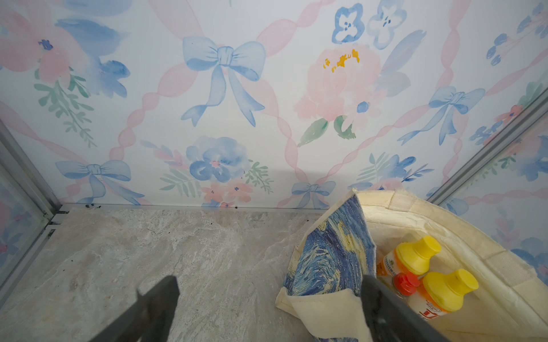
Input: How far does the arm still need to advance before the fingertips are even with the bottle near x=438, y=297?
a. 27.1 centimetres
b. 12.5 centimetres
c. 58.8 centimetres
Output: b
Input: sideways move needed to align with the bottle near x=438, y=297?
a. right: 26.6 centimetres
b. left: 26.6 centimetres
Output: a
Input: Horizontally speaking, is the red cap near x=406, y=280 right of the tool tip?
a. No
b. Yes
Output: b
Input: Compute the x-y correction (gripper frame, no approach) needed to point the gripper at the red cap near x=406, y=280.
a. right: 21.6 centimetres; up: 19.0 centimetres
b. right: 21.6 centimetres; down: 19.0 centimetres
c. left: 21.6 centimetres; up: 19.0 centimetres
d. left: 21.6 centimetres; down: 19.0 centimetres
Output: b
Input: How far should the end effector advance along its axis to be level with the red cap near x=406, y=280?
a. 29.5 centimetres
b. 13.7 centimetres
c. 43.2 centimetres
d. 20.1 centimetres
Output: b
